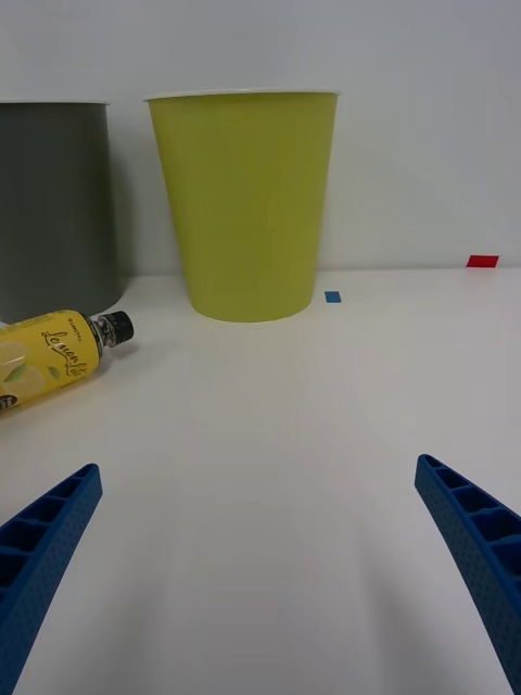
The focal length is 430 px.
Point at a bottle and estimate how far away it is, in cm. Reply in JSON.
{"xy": [32, 358], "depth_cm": 33.7}
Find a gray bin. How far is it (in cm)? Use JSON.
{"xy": [56, 213], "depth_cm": 44.7}
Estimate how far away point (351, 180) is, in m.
0.581
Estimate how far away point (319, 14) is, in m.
0.487
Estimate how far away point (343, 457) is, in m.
0.296
